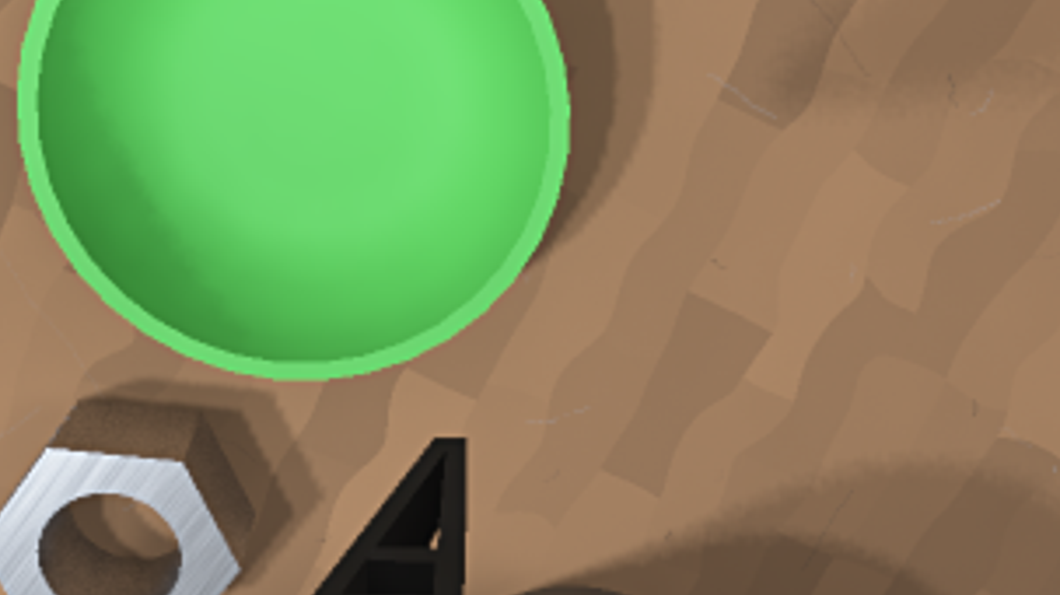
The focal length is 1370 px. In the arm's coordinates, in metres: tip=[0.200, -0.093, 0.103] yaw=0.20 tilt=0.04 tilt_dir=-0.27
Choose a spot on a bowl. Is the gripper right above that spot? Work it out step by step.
Bowl: pixel (292, 110)
Where the gripper would land: (626, 164)
Error right in the picture ≈ -0.057 m
Error up in the picture ≈ 0.010 m
Picture right, in the arm's axes = (cos(yaw), sin(yaw)) = (cos(0.20), sin(0.20)) = (0.980, 0.199)
Picture up, in the arm's axes = (-sin(yaw), cos(yaw)) = (-0.199, 0.980)
Move = error right × picture right + error up × picture up = -0.057 × (0.980, 0.199) + 0.010 × (-0.199, 0.980) = (-0.058, -0.002) m
New position = tip + move = (0.200, -0.093) + (-0.058, -0.002) = (0.142, -0.095) m
Length of the move = √((-0.058)² + (-0.002)²) = 0.058 m
Lined up (within 0.02 m)? 0.058 ≥ 0.02, so no
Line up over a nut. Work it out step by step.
Nut: pixel (99, 582)
Where the gripper would land: (626, 164)
Error right in the picture ≈ -0.094 m
Error up in the picture ≈ -0.076 m
Picture right, in the arm's axes = (cos(yaw), sin(yaw)) = (cos(0.20), sin(0.20)) = (0.980, 0.199)
Picture up, in the arm's axes = (-sin(yaw), cos(yaw)) = (-0.199, 0.980)
Move = error right × picture right + error up × picture up = -0.094 × (0.980, 0.199) + (-0.076) × (-0.199, 0.980) = (-0.077, -0.093) m
New position = tip + move = (0.200, -0.093) + (-0.077, -0.093) = (0.123, -0.186) m
Length of the move = √((-0.077)² + (-0.093)²) = 0.121 m
Lined up already (within 0.02 m)? 0.121 ≥ 0.02, so no
